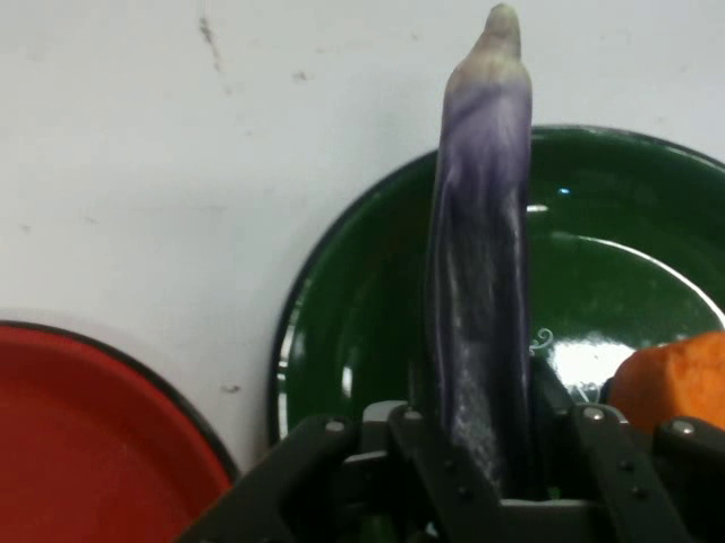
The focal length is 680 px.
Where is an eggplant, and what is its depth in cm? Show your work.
Pixel: (482, 261)
Edges: (432, 246), (525, 247)
Size in the image = sqrt((525 - 432)^2 + (247 - 246)^2) = 93 px
True size: about 2.3 cm
Distance = focal length * true size / size in the image = 680 * 2.3 / 93 = 16.8 cm
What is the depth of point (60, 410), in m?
0.27
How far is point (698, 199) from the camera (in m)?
0.28
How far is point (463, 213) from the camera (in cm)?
17.5
